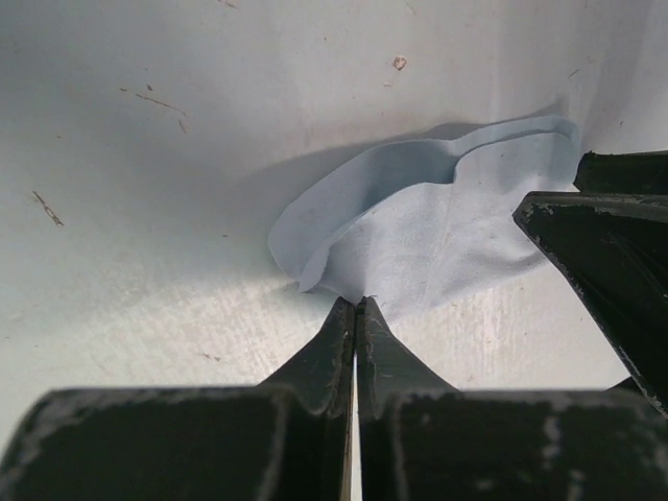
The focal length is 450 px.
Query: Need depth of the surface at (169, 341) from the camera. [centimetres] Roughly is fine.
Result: 15 centimetres.
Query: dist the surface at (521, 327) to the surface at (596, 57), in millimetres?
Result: 128 millimetres.
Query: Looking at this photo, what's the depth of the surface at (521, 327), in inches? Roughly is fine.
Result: 9 inches.
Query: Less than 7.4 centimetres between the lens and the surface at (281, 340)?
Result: No.
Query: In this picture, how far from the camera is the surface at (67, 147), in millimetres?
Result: 114 millimetres.
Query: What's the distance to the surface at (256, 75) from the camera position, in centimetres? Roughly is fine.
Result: 12 centimetres.
